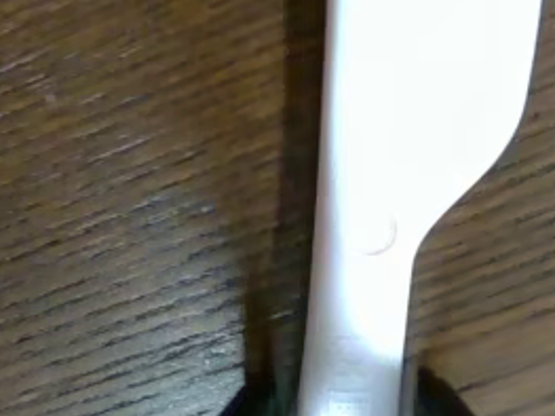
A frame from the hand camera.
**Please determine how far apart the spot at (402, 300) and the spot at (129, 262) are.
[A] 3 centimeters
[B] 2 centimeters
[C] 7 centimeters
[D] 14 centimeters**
A

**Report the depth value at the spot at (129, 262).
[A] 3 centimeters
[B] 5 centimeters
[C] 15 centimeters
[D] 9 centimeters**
D

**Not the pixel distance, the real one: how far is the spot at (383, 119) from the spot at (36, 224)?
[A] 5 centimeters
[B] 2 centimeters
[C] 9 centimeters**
A

